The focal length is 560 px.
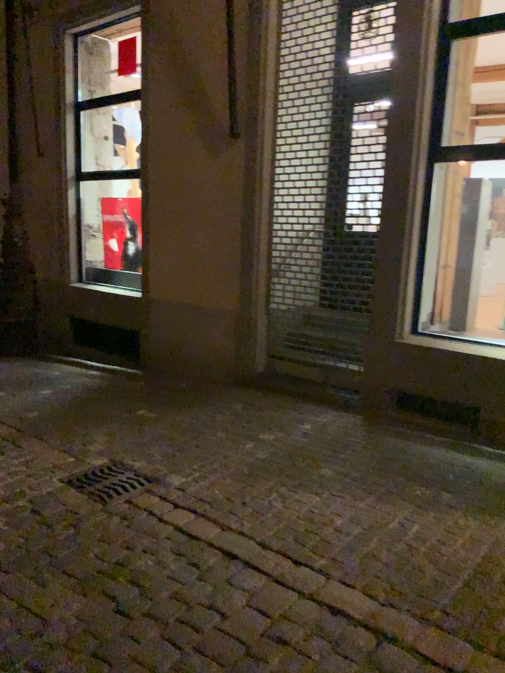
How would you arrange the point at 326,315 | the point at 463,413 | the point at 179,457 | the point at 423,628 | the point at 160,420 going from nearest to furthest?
1. the point at 423,628
2. the point at 179,457
3. the point at 463,413
4. the point at 160,420
5. the point at 326,315

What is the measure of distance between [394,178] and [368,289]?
0.90 metres

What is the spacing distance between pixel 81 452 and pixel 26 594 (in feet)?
5.20

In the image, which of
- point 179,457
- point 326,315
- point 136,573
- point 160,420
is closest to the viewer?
point 136,573

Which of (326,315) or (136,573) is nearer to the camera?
(136,573)

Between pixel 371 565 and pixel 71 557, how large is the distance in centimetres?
135

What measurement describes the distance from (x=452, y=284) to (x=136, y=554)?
2.95 metres

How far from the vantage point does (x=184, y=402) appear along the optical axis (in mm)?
4785

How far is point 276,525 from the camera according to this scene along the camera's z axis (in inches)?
110

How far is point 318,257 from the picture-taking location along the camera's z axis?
488cm

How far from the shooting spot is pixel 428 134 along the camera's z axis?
4121mm

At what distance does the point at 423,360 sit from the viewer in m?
4.14

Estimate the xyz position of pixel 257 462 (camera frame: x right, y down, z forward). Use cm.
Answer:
(4, 86, 356)

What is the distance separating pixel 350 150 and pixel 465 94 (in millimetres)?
956

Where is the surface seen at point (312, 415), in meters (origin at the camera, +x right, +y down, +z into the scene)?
(0.49, 0.69, 4.45)

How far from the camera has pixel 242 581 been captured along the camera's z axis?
237 cm

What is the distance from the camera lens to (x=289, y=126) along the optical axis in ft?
16.1

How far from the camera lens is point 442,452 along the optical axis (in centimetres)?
366

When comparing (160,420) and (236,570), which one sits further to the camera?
(160,420)

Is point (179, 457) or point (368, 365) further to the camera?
point (368, 365)

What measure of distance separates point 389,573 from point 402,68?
11.2 feet

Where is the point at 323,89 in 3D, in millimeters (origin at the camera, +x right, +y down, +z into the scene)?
(603, -2007, 4660)

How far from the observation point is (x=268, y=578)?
2.39m
